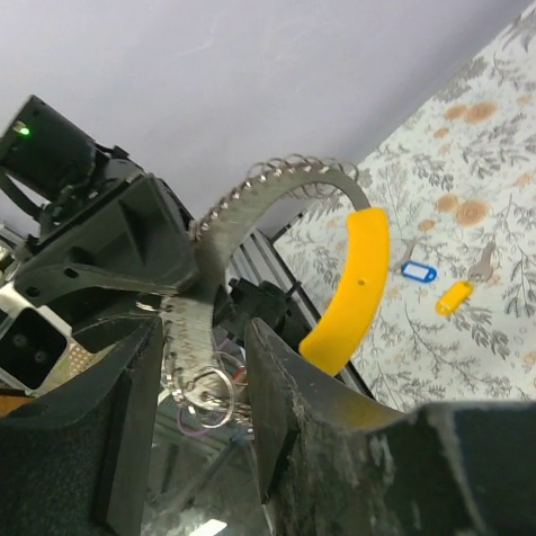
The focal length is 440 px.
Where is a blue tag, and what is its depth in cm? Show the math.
Pixel: (419, 271)
Endpoints: (401, 266), (435, 277)
Span in the image = sqrt((435 - 401)^2 + (277 - 266)^2) = 36 px
Physical span ≈ 4.6 cm
Distance = focal length * physical span / span in the image = 440 * 4.6 / 36 = 56.2 cm
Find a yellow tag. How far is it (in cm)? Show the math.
Pixel: (458, 293)
Endpoints: (439, 313), (469, 282)
Span in the image = sqrt((469 - 439)^2 + (313 - 282)^2) = 43 px
Physical span ≈ 4.8 cm
Distance = focal length * physical span / span in the image = 440 * 4.8 / 43 = 49.1 cm
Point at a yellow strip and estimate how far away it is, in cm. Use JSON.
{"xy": [329, 347], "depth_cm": 16.3}
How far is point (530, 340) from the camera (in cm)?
42.6
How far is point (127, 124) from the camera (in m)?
0.72
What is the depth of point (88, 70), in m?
0.66
